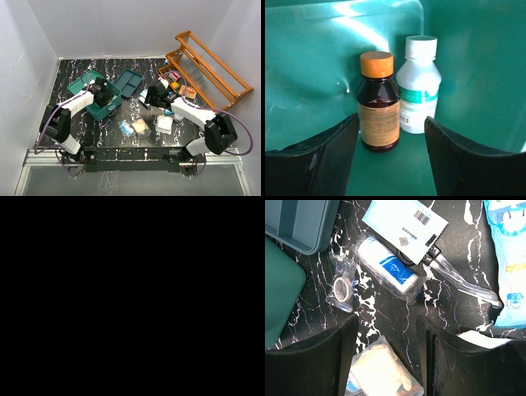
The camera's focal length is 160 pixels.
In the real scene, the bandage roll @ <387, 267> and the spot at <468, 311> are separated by 12 centimetres, point to point.
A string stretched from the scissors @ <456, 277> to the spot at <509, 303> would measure 6 centimetres.
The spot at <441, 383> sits 7 centimetres from the camera.
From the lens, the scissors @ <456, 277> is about 20 centimetres away.
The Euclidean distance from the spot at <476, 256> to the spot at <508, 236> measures 4 centimetres.
